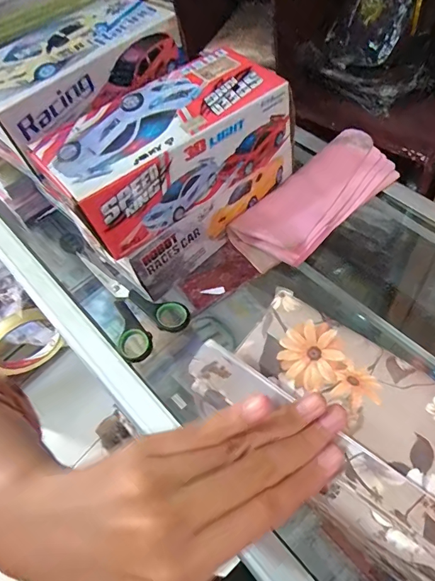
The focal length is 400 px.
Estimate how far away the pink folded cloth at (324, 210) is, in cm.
45.1
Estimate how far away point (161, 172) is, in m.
0.340
